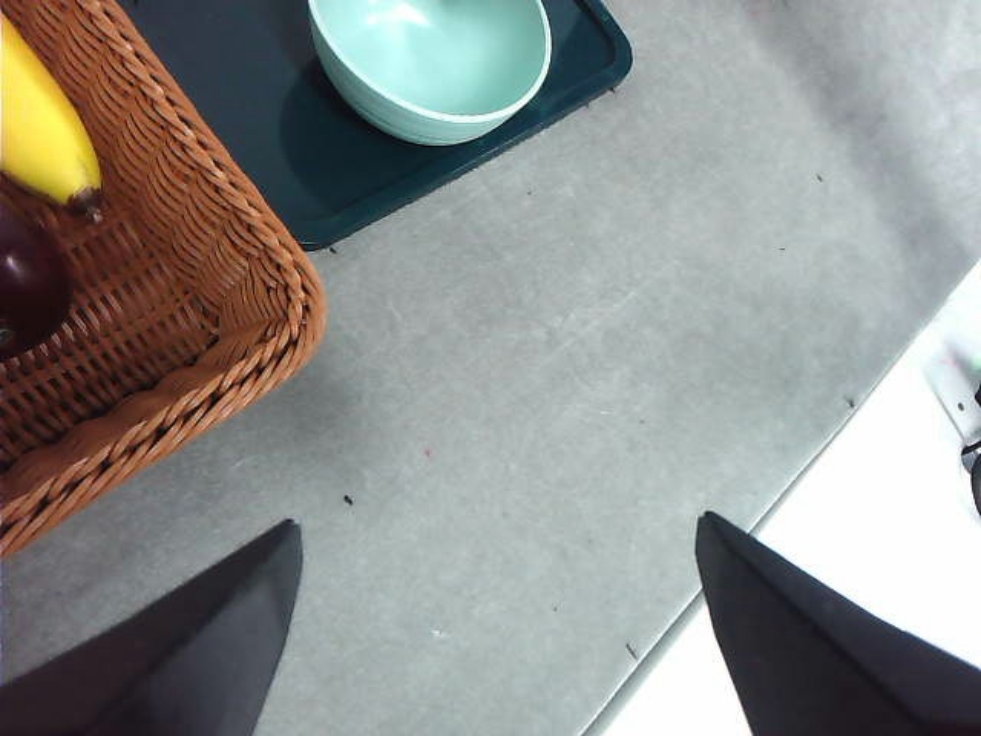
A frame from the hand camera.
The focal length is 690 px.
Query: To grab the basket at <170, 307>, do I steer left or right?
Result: left
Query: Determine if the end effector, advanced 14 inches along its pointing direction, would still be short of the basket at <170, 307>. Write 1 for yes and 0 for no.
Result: 0
